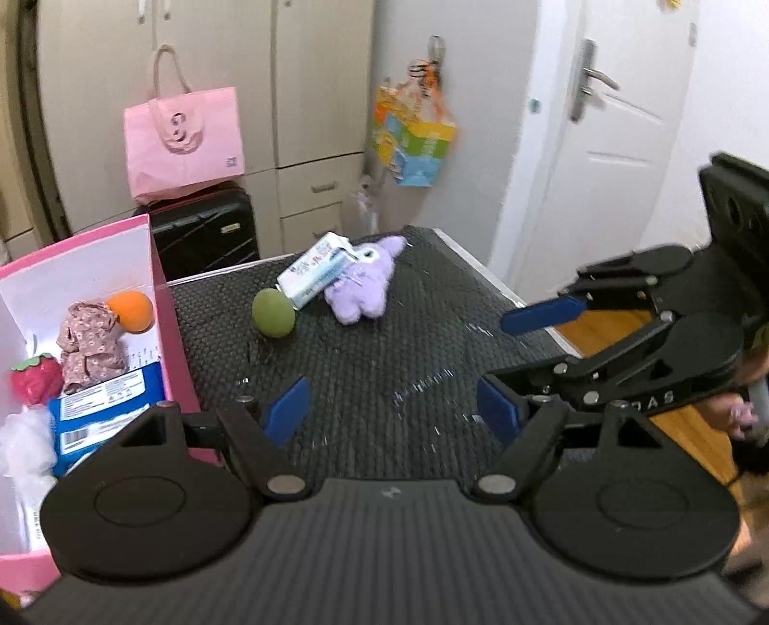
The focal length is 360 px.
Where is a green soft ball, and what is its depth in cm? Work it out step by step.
Location: (273, 312)
Edges: (257, 329), (288, 298)
Size in the image = √((288 − 257)² + (329 − 298)²) = 44 px
Physical size ≈ 4.1 cm
Distance from the camera = focal length × physical size / size in the image = 360 × 4.1 / 44 = 33.5 cm
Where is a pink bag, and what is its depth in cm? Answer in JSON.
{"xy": [186, 139], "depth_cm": 75.4}
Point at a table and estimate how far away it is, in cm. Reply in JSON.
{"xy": [385, 366], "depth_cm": 31.6}
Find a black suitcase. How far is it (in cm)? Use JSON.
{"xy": [204, 234], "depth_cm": 82.5}
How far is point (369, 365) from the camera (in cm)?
31.5
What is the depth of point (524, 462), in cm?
6.6
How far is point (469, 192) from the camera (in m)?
0.902
